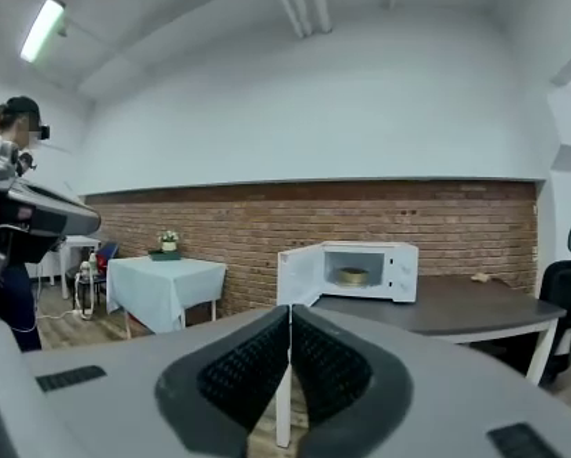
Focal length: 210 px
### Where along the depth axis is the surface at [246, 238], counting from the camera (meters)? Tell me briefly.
Close to 1.66 m.

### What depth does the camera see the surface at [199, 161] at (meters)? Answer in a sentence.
I'd estimate 1.65 m.

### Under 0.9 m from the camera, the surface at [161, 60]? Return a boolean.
False

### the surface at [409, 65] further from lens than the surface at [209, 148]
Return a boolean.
False

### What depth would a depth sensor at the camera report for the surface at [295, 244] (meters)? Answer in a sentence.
I'd estimate 1.54 m.

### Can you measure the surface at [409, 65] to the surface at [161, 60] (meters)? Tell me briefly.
Just about 2.74 m.

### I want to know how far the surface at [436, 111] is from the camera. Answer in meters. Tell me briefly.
Close to 1.08 m.

